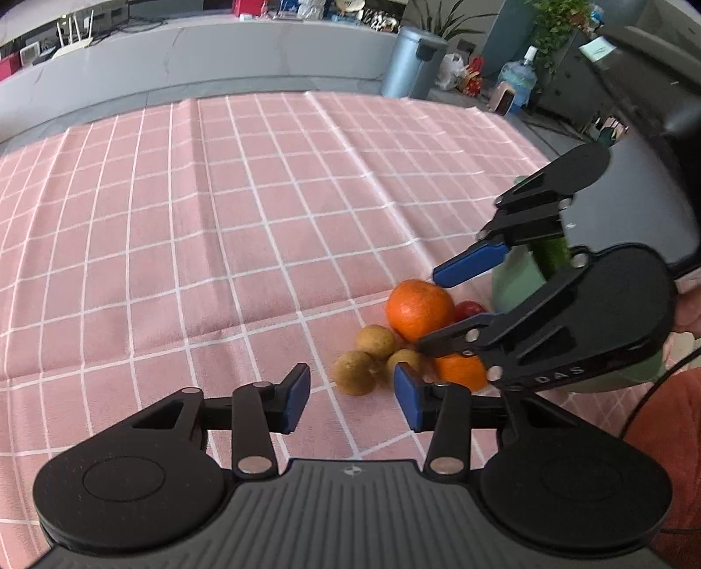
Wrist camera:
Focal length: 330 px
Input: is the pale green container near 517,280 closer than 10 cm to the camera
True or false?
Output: False
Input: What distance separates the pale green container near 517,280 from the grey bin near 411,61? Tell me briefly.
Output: 145 cm or so.
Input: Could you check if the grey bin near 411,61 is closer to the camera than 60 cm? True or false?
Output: False
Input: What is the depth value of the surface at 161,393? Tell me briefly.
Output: Roughly 16 cm from the viewpoint.
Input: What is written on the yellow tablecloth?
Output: The tablecloth is pink with white lines, and no writing is visible on it.
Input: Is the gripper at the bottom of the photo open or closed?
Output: Open
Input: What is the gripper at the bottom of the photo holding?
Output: Nothing
